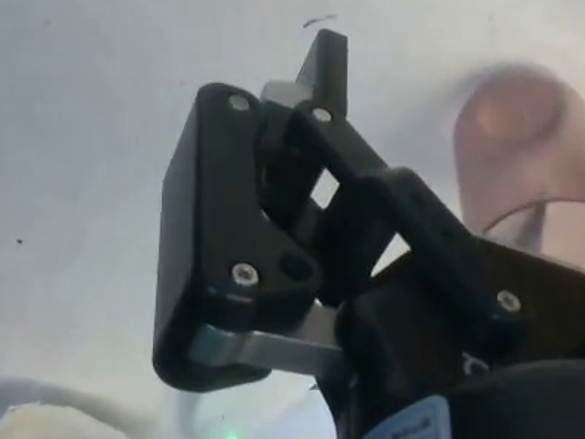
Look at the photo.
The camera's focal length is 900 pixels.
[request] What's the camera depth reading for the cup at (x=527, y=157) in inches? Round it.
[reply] around 15 inches
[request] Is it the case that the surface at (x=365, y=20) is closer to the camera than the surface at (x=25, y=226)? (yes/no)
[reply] yes
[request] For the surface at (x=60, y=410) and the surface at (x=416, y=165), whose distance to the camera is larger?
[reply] the surface at (x=60, y=410)
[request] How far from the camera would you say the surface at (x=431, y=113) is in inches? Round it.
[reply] around 17 inches
